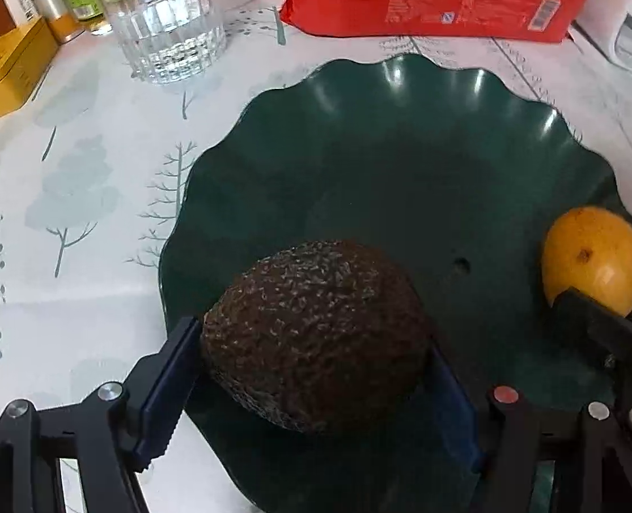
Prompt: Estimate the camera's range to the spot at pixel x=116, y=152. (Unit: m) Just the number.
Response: 0.182

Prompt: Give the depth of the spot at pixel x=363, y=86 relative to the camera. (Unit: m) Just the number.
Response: 0.170

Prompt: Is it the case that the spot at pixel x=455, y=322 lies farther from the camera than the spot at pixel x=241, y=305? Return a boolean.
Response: True

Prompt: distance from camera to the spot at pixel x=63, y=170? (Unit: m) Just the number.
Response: 0.179

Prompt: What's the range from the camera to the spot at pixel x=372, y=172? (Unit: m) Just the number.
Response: 0.165

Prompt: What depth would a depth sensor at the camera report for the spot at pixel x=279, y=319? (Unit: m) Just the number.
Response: 0.082

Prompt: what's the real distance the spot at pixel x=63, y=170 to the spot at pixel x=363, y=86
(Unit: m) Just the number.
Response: 0.195

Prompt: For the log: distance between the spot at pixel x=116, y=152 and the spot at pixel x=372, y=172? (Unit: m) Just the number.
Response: 0.153

